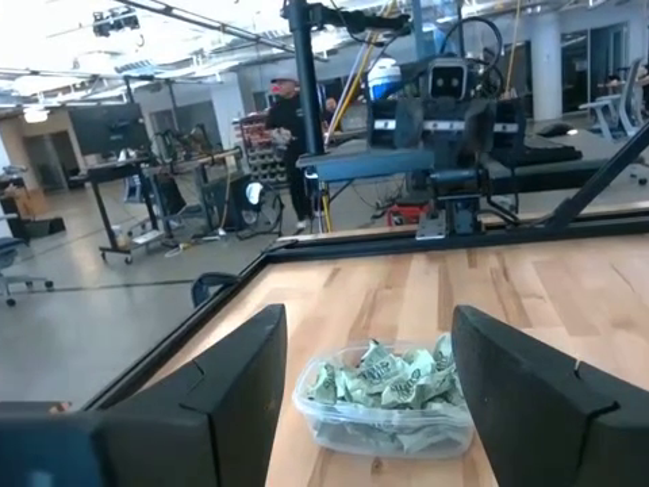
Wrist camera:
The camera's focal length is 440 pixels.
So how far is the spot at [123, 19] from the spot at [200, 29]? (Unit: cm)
~66.9 cm
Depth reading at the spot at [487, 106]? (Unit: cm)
~48.5 cm
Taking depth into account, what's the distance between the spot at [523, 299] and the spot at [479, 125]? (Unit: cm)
~22.0 cm
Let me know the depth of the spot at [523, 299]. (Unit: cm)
~39.8 cm
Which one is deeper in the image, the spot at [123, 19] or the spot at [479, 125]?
The spot at [123, 19]
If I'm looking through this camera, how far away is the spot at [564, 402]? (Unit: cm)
~6.2 cm
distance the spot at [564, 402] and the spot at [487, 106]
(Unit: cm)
~48.1 cm
